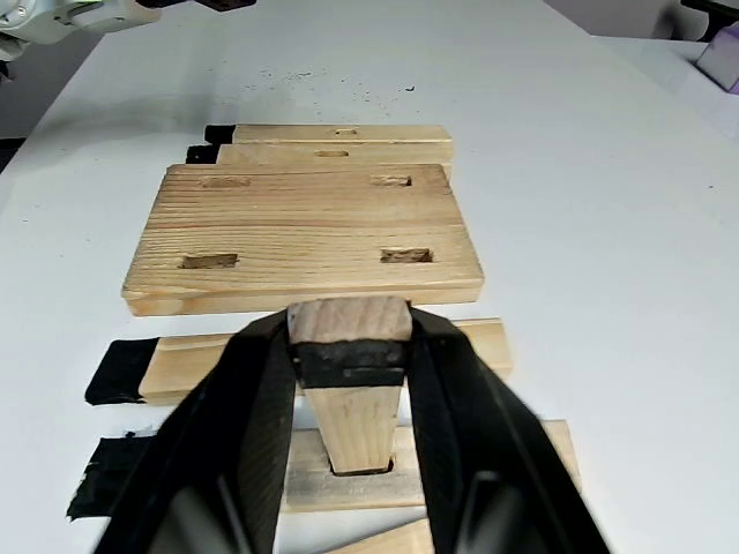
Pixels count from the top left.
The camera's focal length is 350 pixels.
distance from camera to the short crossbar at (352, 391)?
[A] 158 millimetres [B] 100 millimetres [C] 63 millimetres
B
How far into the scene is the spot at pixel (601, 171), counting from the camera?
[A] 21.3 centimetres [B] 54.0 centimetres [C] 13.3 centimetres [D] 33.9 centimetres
D
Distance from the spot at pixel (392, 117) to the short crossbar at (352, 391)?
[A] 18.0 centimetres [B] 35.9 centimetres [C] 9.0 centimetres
B
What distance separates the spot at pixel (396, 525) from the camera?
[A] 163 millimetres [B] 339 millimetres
A
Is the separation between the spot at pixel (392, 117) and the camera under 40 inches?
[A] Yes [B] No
A
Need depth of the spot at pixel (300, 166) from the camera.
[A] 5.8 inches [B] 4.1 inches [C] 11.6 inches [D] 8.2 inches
C
